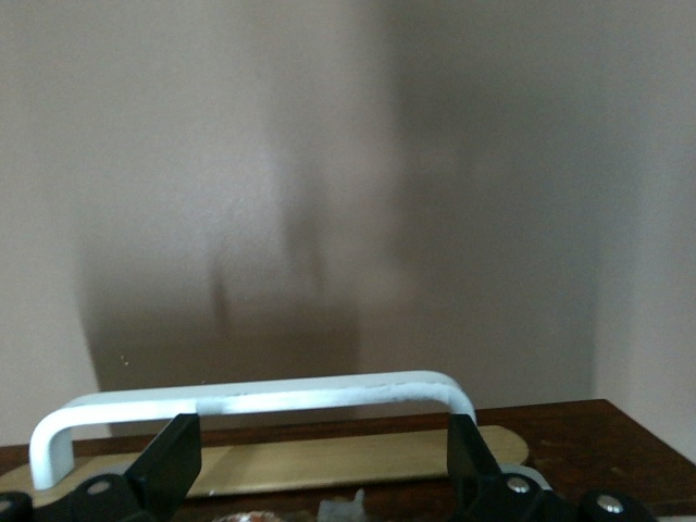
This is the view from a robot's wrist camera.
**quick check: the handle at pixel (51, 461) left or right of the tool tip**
left

